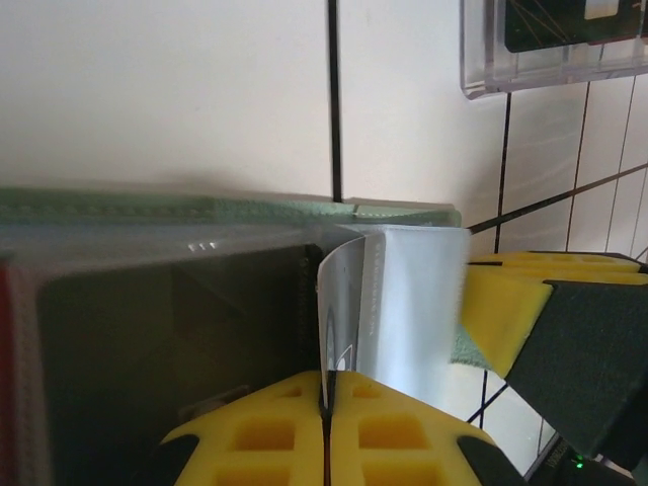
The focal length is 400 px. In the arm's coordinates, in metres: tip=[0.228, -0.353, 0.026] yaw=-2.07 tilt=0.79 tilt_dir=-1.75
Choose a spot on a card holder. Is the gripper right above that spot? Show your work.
Card holder: pixel (203, 208)
Where the gripper would land: (290, 368)
Error right in the image ≈ -0.019 m
Error up in the image ≈ 0.043 m
Image right, in the arm's axes = (cos(yaw), sin(yaw)) = (cos(-2.07), sin(-2.07)) = (-0.479, -0.878)
Image up, in the arm's axes = (-sin(yaw), cos(yaw)) = (0.878, -0.479)
Move = error right · image right + error up · image up = -0.019 · (-0.479, -0.878) + 0.043 · (0.878, -0.479) = (0.047, -0.004) m
New position = tip + move = (0.228, -0.353) + (0.047, -0.004) = (0.275, -0.357) m
Length of the move = √(0.047² + (-0.004)²) = 0.047 m
Lined up (within 0.02 m)? 0.047 ≥ 0.02, so no
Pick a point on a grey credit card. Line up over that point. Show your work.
Grey credit card: pixel (341, 304)
Where the gripper would land: (290, 368)
Error right in the image ≈ 0.013 m
Error up in the image ≈ 0.016 m
Image right, in the arm's axes = (cos(yaw), sin(yaw)) = (cos(-2.07), sin(-2.07)) = (-0.479, -0.878)
Image up, in the arm's axes = (-sin(yaw), cos(yaw)) = (0.878, -0.479)
Move = error right · image right + error up · image up = 0.013 · (-0.479, -0.878) + 0.016 · (0.878, -0.479) = (0.008, -0.019) m
New position = tip + move = (0.228, -0.353) + (0.008, -0.019) = (0.236, -0.372) m
Length of the move = √(0.008² + (-0.019)²) = 0.021 m
Lined up already (within 0.02 m)? 0.021 ≥ 0.02, so no
